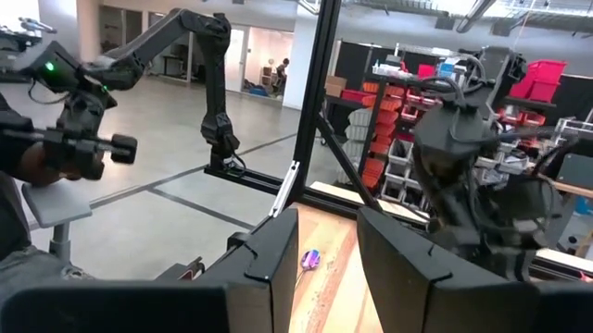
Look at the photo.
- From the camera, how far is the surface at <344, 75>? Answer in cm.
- 367 cm
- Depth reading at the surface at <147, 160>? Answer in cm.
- 286 cm
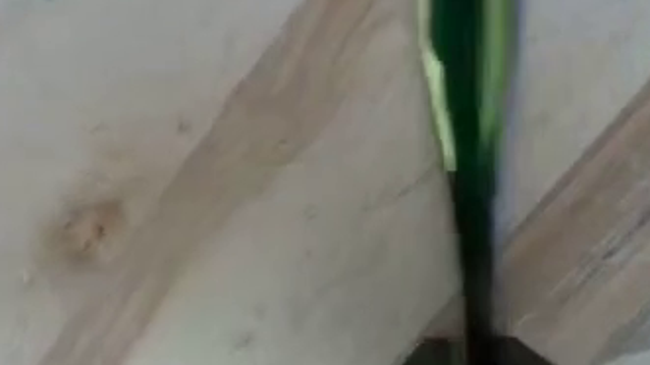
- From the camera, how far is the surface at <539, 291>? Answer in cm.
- 9 cm
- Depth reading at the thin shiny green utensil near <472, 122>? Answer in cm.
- 8 cm
